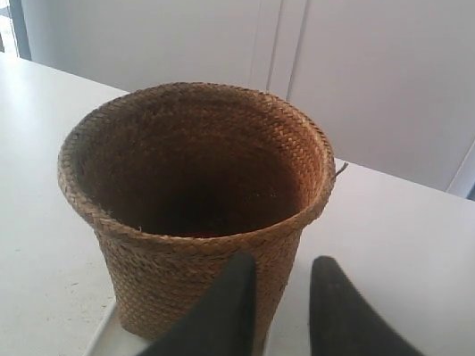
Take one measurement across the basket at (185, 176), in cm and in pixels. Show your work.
Actual span: about 19.6 cm
Edges: (73, 208), (318, 214)
Apparent span = sqrt((318 - 73)^2 + (214 - 208)^2) = 245 px
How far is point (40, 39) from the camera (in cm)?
140.4
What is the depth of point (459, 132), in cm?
113.8
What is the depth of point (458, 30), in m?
0.99
